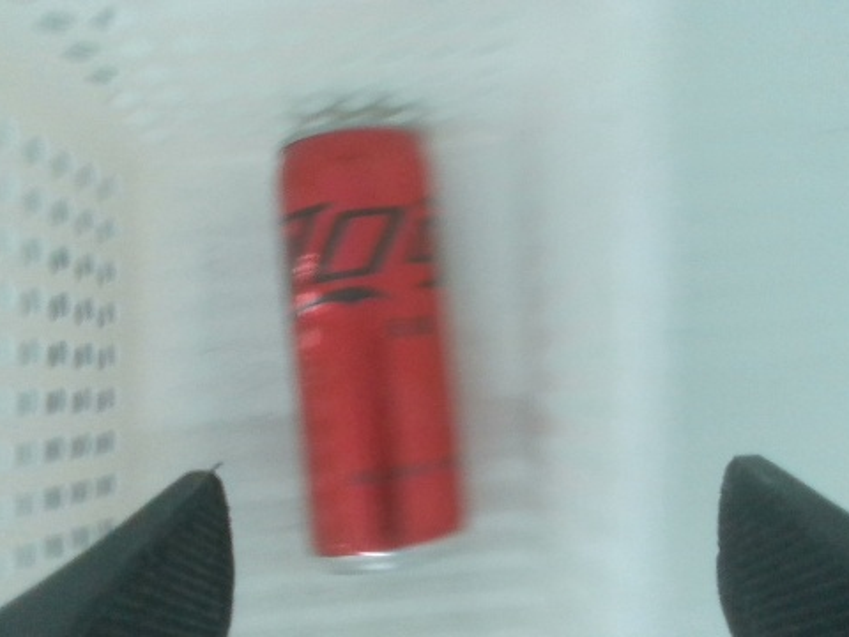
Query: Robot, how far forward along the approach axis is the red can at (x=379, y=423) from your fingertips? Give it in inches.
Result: 4.4
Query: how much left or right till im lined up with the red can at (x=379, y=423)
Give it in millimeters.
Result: left by 25
